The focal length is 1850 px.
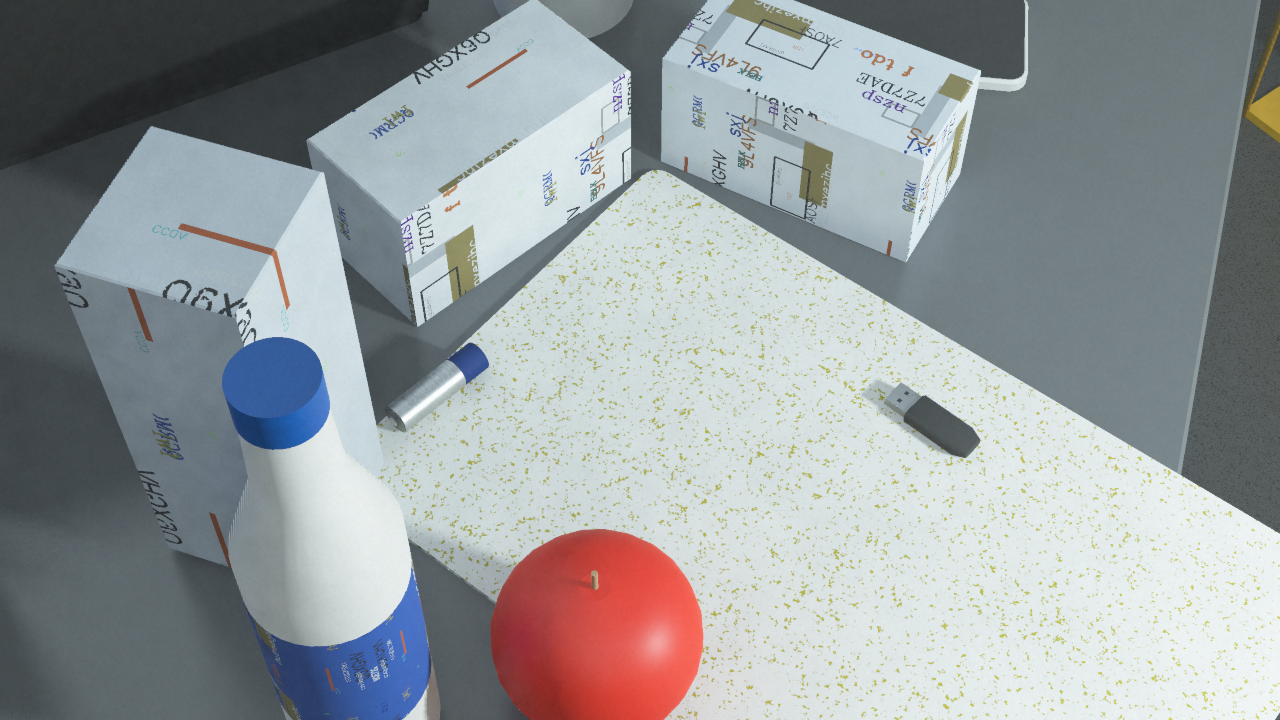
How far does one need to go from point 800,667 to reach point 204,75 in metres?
0.42

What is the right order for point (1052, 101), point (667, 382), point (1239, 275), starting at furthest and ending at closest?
point (1239, 275) → point (1052, 101) → point (667, 382)

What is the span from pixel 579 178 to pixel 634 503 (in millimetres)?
170

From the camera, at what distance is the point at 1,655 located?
0.76m

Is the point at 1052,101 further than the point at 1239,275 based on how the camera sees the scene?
No

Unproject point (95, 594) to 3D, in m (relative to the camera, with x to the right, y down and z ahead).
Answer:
(-0.228, 0.098, 0.772)

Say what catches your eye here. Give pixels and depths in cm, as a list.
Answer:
- bottle [321, 552]: 59.8 cm

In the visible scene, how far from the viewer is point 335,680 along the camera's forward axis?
0.65 meters

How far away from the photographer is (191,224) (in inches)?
25.14

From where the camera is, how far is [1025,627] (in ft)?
2.49

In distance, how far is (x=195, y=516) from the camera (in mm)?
748

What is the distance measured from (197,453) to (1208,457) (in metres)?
1.27

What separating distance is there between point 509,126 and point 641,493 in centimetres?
17.5

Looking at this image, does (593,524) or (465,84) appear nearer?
(593,524)

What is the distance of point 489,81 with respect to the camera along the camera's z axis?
844mm

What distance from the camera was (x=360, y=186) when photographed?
0.81 meters

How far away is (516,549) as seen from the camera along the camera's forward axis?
0.78 metres

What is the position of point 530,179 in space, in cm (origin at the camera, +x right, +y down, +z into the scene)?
(-5.0, -8.3, 84.5)
